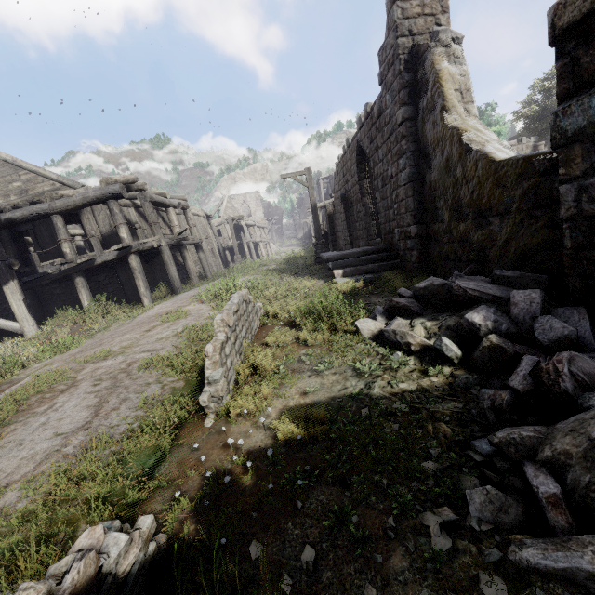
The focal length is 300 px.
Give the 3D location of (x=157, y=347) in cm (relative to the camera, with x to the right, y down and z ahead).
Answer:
(-285, 101, 605)

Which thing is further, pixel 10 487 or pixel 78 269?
pixel 78 269

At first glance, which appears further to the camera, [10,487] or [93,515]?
[10,487]

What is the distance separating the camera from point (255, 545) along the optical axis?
7.10ft

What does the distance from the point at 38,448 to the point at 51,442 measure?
0.41 ft

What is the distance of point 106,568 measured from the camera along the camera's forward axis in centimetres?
164

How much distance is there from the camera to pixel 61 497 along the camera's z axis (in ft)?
8.57

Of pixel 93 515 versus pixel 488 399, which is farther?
pixel 488 399

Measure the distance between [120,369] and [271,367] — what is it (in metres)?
2.89

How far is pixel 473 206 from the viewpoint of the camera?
568 centimetres

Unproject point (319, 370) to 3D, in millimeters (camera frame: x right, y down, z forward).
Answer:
(311, 1040, 4238)

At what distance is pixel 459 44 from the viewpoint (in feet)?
20.7

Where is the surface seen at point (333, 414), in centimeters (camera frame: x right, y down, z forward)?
(40, 131, 333)

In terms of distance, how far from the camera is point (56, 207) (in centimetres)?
1148

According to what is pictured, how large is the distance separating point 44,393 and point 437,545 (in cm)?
590

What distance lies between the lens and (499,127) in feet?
107

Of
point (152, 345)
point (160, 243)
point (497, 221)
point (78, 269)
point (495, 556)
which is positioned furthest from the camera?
point (160, 243)

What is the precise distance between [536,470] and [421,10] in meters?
9.30

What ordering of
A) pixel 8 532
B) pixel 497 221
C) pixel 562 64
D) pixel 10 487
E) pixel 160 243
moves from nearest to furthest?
pixel 8 532 < pixel 10 487 < pixel 562 64 < pixel 497 221 < pixel 160 243

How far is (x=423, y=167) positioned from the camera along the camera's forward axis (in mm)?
7336

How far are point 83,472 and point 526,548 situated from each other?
12.0 ft

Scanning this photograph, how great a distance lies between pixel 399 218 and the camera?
8.73 meters

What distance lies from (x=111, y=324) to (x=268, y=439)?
27.6ft
